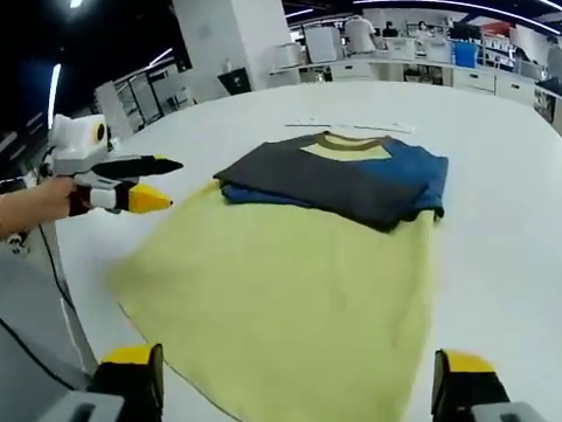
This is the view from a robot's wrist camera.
What's the range from the camera to point (x=180, y=263)?
1: 268 mm
2: 448 mm
3: 747 mm
4: 1247 mm

1

In this image, which is closer: point (x=370, y=213) or point (x=251, y=410)?
1: point (x=251, y=410)
2: point (x=370, y=213)

1

How far off is point (x=104, y=149) from whoever took this picture?
1: 265 mm
2: 57 mm
3: 95 mm
4: 159 mm

1

Looking at this photo, what's the depth of point (x=374, y=374)?
1: 67 mm
2: 18 mm
3: 35 mm
4: 127 mm

4

Where along the depth axis is point (x=196, y=346), counting from the camera?
1: 368 mm
2: 255 mm
3: 122 mm
4: 177 mm

4

